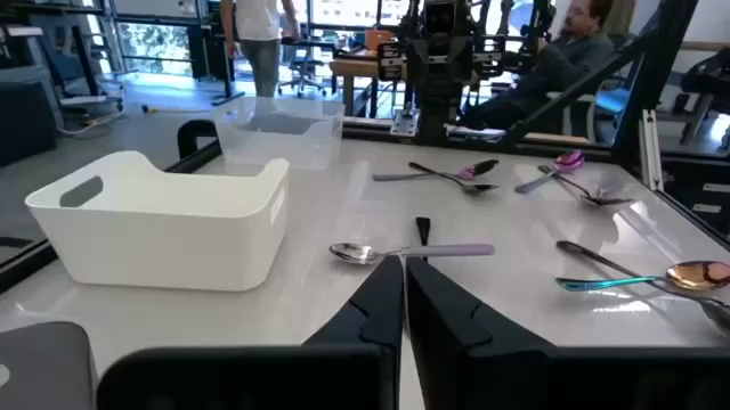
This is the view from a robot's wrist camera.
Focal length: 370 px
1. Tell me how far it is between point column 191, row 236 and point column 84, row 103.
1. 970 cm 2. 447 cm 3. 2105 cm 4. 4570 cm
2.
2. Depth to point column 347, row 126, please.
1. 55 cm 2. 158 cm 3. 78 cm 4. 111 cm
3.
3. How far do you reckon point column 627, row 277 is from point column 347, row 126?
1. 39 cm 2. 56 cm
2.
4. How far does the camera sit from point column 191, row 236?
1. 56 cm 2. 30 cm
2.
